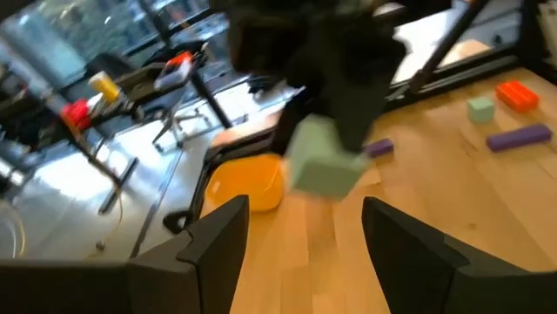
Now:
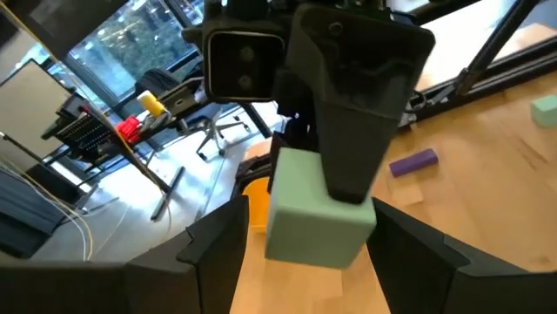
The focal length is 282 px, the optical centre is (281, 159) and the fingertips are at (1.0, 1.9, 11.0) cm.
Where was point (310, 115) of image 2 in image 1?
[315, 91]
